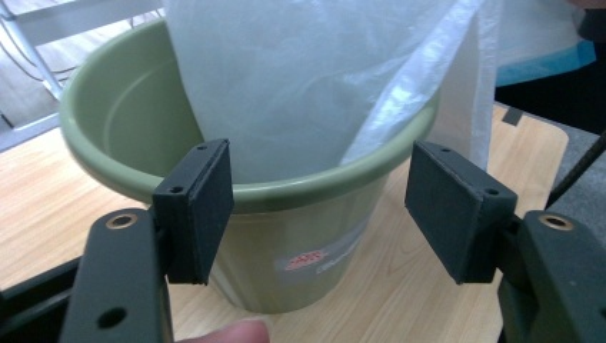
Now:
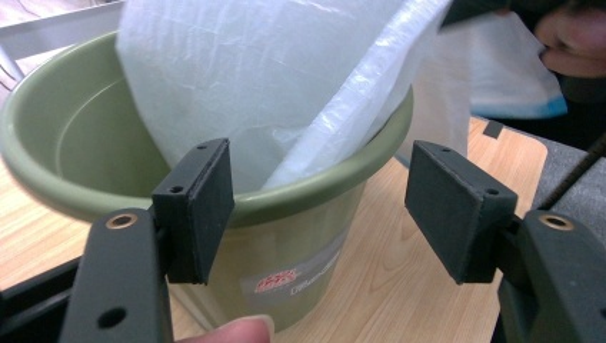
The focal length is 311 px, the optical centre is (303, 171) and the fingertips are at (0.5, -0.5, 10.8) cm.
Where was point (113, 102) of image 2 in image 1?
[162, 82]
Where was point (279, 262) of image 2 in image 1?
[308, 243]
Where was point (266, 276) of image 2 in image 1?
[297, 255]
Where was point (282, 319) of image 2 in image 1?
[306, 296]
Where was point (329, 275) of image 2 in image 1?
[351, 256]
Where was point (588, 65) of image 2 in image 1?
out of view
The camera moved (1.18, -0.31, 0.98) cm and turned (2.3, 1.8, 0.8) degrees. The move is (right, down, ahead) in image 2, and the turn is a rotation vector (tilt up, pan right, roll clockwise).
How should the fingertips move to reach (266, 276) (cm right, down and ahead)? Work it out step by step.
Same point in image 1: (297, 255)
Lens distortion: small
With the camera's turn undone = (297, 255) rotated by (-2.3, -1.8, -0.8) degrees = (288, 269)
Parallax in x = 288 - 266 = 22 px
Pixels from centre = 288 - 303 = -15 px
Depth = (focal length * move right - pixels from centre * move ahead) / parallax = (311 * 1.18 - (-15) * 0.98) / 22 = (366.98 - (-14.7)) / 22 = 381.68 / 22 = 17.3 cm
Right of the camera = (x - centre x) * depth / focal length = (266 - 303) * 17.3 / 311 = -2.1 cm
Down from the camera = (y - centre y) * depth / focal length = (276 - 171) * 17.3 / 311 = 5.8 cm
From the fingertips = (right, down, depth) - fingertips = (-2.1, 5.8, 17.3) - (0.5, -0.5, 10.8) = (-2.6, 6.3, 6.5) cm
Would closing now pinch that exact spot? no
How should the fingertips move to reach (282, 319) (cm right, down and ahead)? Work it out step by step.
Same point in image 1: (306, 296)
Lens distortion: small
With the camera's turn undone = (306, 296) rotated by (-2.3, -1.8, -0.8) degrees = (298, 311)
Parallax in x = 298 - 282 = 16 px
Pixels from centre = 298 - 303 = -5 px
Depth = (focal length * move right - pixels from centre * move ahead) / parallax = (311 * 1.18 - (-5) * 0.98) / 16 = (366.98 - (-4.9)) / 16 = 371.88 / 16 = 23.2 cm
Right of the camera = (x - centre x) * depth / focal length = (282 - 303) * 23.2 / 311 = -1.6 cm
Down from the camera = (y - centre y) * depth / focal length = (319 - 171) * 23.2 / 311 = 11.0 cm
From the fingertips = (right, down, depth) - fingertips = (-1.6, 11.0, 23.2) - (0.5, -0.5, 10.8) = (-2.1, 11.5, 12.4) cm
Would closing now pinch that exact spot? no
